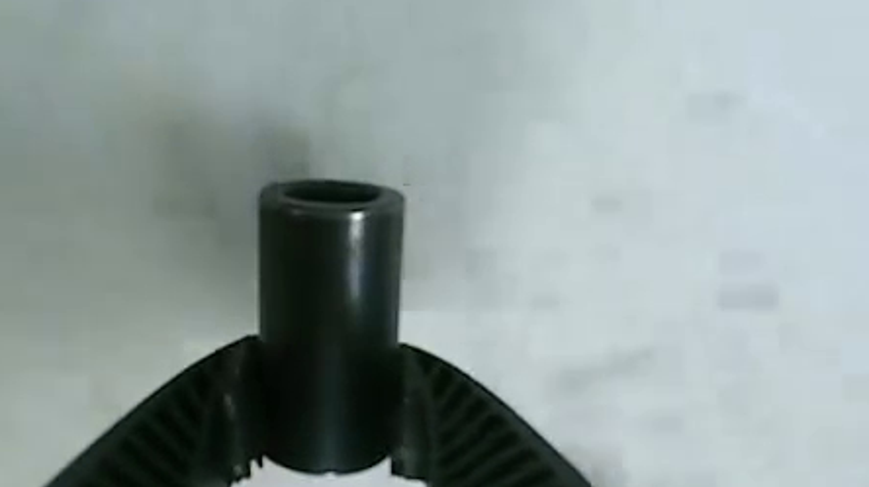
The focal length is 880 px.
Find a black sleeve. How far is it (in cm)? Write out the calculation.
Location: (331, 292)
Edge pixels: (331, 180), (331, 472)
Span in the image = 472 - 180 = 292 px
Real span ≈ 3.9 cm
Distance from the camera = focal length * real span / span in the image = 880 * 3.9 / 292 = 11.8 cm
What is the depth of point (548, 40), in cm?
11.2
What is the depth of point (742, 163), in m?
0.118
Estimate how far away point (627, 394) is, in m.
0.133
